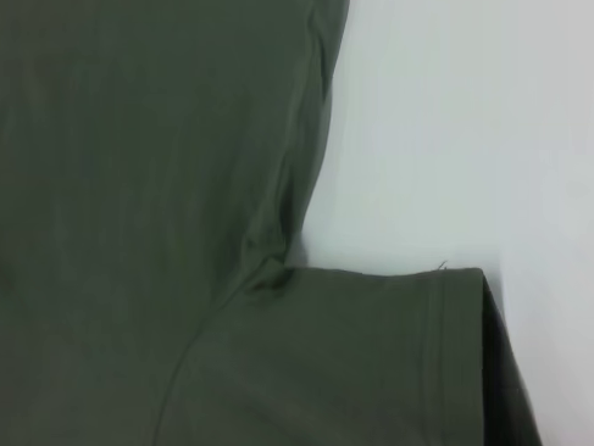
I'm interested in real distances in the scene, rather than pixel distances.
From point x=354, y=116 to point x=207, y=57 it is 4.0 inches.
The depth of point x=61, y=128 is 16.6 inches.
The camera's distance to point x=137, y=4 comes out to 17.6 inches.
The distance from point x=137, y=4 to point x=189, y=51 is 2.5 inches.
The actual distance between point x=61, y=128 and point x=493, y=5 is close to 9.6 inches.
The z-distance from the camera to point x=207, y=57 is 15.8 inches.
The picture puts point x=493, y=5 at a depth of 13.5 inches.
